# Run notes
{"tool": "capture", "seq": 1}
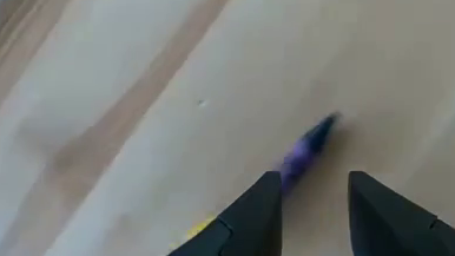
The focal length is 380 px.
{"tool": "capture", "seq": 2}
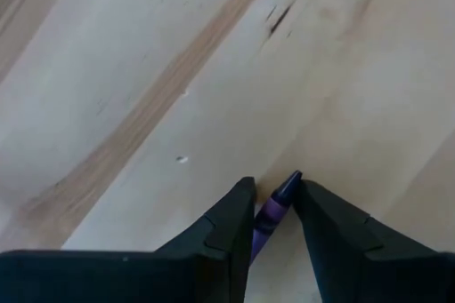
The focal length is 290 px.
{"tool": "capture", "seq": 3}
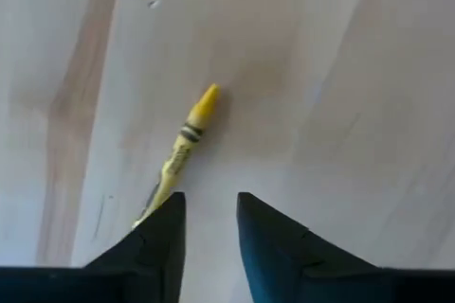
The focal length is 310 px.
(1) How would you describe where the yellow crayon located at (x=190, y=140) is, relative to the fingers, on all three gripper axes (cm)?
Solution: 0.9 centimeters to the left / 1.7 centimeters up / 2.8 centimeters forward
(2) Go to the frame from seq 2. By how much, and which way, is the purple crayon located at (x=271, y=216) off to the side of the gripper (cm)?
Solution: 0.5 centimeters to the left
